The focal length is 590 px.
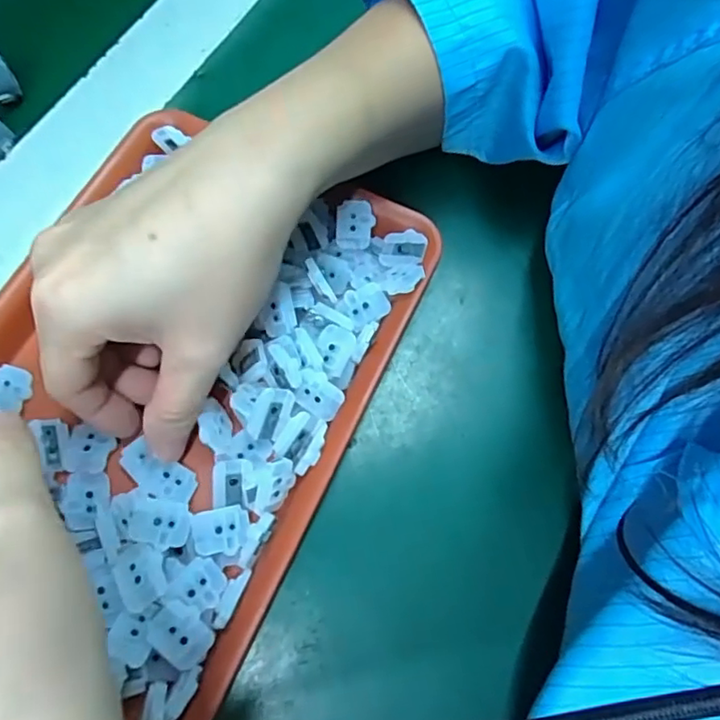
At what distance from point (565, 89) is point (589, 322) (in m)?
0.093

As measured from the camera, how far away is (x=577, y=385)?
236 millimetres

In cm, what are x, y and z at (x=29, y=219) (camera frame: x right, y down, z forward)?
(-16.1, -6.9, 28.0)

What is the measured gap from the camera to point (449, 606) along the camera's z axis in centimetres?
24.6

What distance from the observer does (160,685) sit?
0.201 meters

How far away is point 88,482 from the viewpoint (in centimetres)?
22.8

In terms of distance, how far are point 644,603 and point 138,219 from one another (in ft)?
0.603

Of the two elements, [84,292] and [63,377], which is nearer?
[84,292]

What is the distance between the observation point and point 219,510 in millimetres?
225

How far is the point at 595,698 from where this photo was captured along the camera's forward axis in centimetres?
17.4

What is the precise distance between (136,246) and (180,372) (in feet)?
0.155

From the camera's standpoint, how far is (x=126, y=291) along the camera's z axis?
0.181 metres

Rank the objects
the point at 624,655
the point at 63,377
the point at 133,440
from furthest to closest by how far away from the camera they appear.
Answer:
the point at 133,440, the point at 63,377, the point at 624,655

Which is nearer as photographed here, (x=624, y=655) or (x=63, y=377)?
(x=624, y=655)

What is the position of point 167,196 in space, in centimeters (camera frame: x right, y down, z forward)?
(-6.1, -5.2, 18.4)

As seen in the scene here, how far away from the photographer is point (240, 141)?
0.633 ft

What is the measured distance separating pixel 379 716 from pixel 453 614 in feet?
0.153

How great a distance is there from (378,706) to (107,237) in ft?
0.636

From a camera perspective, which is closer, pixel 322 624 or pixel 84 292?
pixel 84 292

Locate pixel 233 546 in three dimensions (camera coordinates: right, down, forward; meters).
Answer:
(-0.047, 0.069, 0.222)

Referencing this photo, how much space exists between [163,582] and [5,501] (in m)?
0.076

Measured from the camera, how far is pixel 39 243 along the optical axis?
0.190 metres

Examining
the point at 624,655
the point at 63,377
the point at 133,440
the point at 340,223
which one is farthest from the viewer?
the point at 340,223
